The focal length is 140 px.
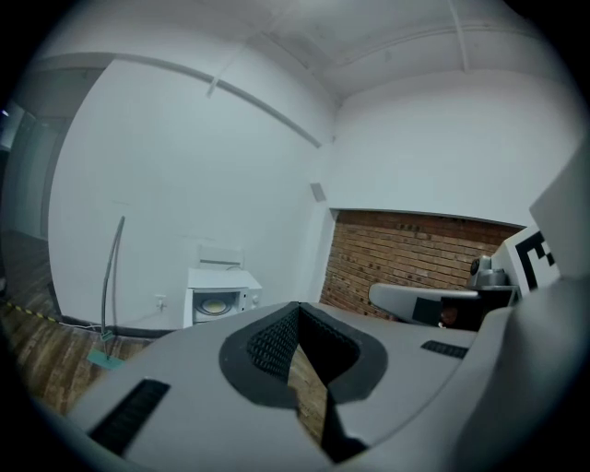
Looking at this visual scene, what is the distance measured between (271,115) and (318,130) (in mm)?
595

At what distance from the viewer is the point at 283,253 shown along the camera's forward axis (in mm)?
1379

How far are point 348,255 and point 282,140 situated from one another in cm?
132.9

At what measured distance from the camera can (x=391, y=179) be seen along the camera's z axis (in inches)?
41.29

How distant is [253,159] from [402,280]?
161.6 centimetres

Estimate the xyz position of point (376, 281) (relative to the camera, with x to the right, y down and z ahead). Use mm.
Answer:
(740, 434, 1158)

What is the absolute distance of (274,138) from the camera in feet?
3.615

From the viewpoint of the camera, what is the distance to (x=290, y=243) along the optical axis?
1419mm

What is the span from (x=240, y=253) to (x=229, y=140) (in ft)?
2.896

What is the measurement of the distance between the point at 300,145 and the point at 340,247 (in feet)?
3.876

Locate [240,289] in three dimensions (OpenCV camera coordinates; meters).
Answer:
(-0.343, 0.327, 0.777)

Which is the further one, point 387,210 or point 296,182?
point 296,182

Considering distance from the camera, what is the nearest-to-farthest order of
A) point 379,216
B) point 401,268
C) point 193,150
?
point 193,150 < point 401,268 < point 379,216

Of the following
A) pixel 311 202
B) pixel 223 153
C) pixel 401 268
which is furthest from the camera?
pixel 311 202

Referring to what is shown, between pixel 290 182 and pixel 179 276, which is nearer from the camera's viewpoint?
pixel 179 276

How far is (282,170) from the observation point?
3.999 ft

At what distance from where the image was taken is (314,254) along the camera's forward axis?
149.0 cm

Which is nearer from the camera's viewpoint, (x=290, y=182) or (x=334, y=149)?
(x=290, y=182)

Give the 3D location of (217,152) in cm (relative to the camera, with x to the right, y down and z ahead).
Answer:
(-57.9, -60.0, 84.2)

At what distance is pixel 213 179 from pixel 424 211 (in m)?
1.594

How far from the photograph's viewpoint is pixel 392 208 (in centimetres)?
102.9

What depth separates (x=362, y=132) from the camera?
4.180ft

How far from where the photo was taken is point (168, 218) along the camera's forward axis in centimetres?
72.2
